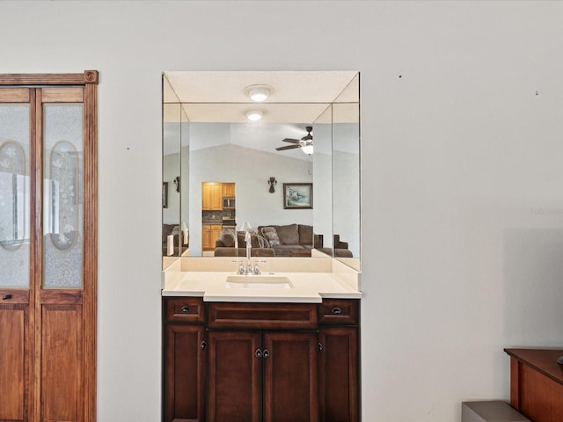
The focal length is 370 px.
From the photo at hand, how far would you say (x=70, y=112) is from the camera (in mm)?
2172

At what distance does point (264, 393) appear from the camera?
6.80 ft

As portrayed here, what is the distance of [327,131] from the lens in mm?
2846

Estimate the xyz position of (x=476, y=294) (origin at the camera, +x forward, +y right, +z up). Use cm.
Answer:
(215, 113, -49)

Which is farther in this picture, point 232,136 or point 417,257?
point 232,136

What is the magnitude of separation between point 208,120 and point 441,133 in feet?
5.59

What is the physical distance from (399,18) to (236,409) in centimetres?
242

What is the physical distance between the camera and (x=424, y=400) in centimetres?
211

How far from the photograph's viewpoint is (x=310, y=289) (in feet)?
7.50

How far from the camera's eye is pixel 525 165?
216 centimetres

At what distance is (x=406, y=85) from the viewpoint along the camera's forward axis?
215 cm

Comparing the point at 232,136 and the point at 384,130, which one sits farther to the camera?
the point at 232,136

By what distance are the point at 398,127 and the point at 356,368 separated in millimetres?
1400

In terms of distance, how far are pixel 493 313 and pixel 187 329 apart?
1.77 m

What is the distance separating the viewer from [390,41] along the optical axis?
7.07 feet

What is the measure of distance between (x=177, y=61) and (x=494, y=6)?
6.12 feet

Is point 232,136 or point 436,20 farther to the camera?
point 232,136

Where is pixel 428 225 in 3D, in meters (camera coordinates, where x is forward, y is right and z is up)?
(2.15, 0.85, -0.08)

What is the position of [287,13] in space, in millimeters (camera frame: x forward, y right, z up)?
(2154, 33, 1144)

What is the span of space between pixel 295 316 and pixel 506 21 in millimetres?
2095

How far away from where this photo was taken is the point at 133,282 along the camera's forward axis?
215cm
